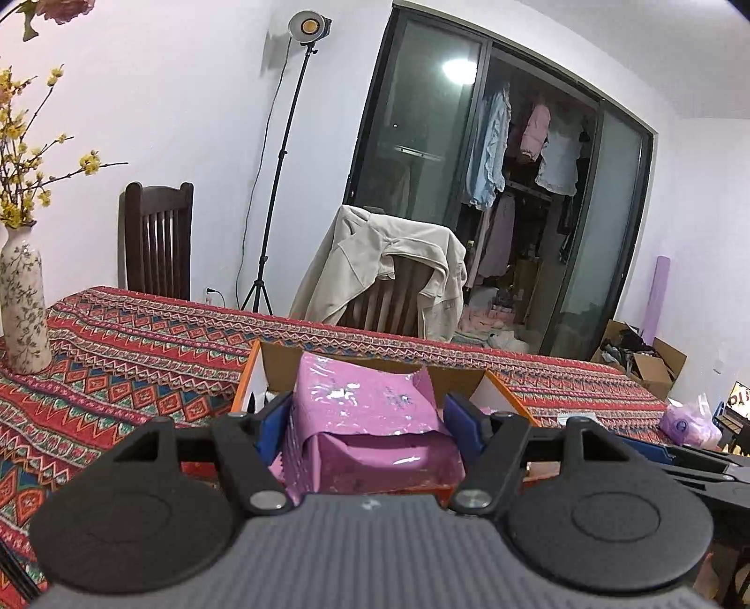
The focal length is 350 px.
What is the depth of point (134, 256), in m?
0.71
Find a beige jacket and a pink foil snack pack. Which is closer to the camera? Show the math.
Beige jacket: pixel (388, 262), depth ≈ 124.2 cm
Pink foil snack pack: pixel (370, 412), depth ≈ 12.9 cm
Depths: 12.9 < 124.2
Closer to the camera: pink foil snack pack
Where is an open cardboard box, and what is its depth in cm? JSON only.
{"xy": [276, 360], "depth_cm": 43.5}
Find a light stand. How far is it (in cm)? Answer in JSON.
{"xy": [275, 187], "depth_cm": 166.3}
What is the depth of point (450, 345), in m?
0.76
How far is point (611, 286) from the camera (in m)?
2.40
